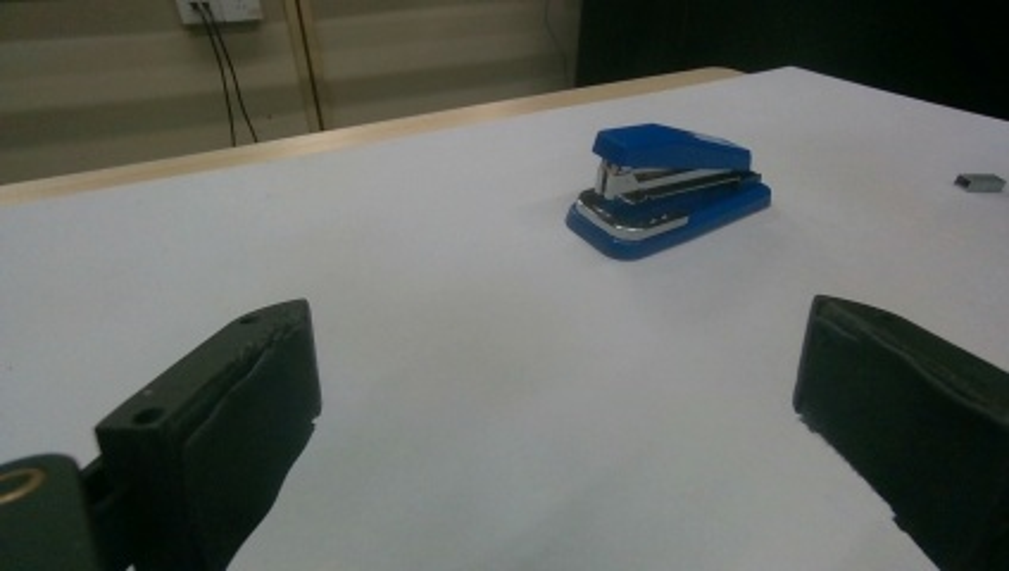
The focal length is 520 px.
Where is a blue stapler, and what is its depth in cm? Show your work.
Position in the image: (677, 184)
Endpoints: (566, 216), (739, 147)
Apparent size = √((739 − 566)² + (216 − 147)²) = 186 px
Physical size ≈ 11.1 cm
Distance = focal length × physical size ÷ apparent size = 520 × 11.1 ÷ 186 = 31.0 cm
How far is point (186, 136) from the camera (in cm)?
124.0
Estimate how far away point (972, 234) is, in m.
0.309
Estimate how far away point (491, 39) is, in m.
1.600
